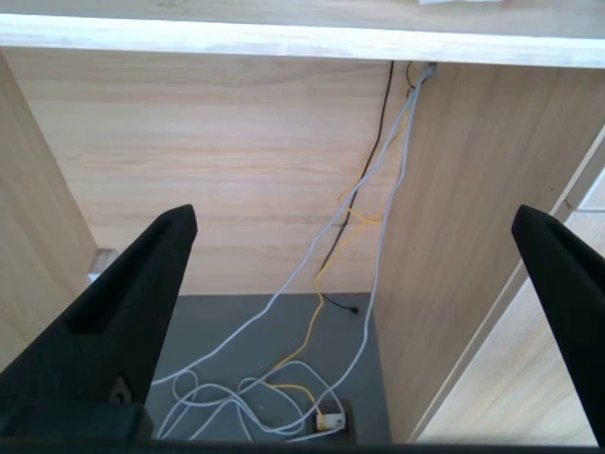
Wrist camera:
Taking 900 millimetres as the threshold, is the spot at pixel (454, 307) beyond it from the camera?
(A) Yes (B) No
(B)
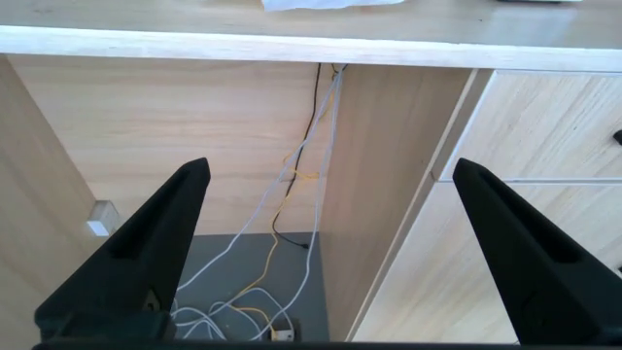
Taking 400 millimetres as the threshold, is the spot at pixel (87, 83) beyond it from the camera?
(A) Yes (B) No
(A)
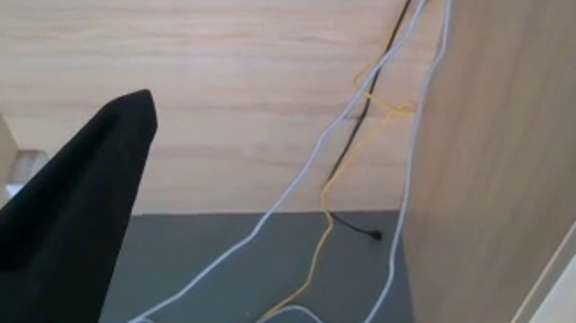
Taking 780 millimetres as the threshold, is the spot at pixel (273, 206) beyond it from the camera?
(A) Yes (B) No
(A)
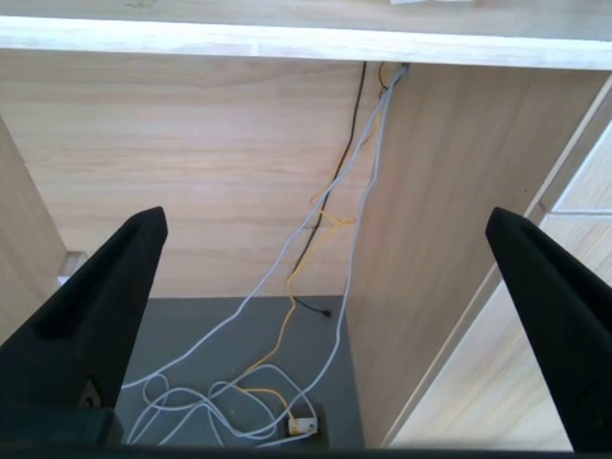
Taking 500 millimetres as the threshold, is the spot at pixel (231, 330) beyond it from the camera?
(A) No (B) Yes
(B)
